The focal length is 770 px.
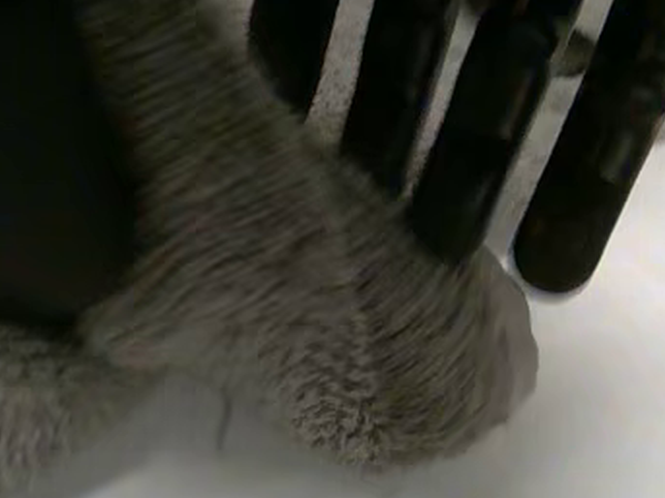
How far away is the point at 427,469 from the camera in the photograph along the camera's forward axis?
0.16 metres

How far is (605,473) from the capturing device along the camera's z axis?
0.17 meters

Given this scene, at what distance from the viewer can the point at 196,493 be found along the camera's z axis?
0.453 ft

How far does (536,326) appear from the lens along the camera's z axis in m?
0.21

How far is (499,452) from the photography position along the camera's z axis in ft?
0.55

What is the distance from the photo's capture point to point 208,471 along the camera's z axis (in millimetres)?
142

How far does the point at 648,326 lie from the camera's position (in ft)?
0.72

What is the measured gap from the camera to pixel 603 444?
0.582ft
